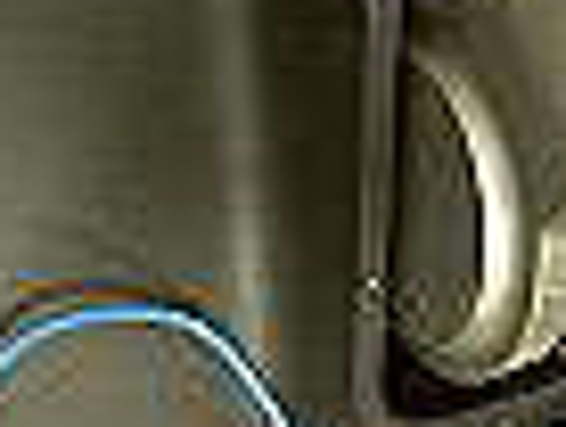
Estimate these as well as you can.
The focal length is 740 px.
what depth is the spot at (45, 225) at
Measure in m.
Answer: 0.231 meters
what depth is the spot at (438, 275) at
Measure in m.
Answer: 0.222 meters
what depth is the spot at (258, 406) at
Measure in m.
Answer: 0.277 meters
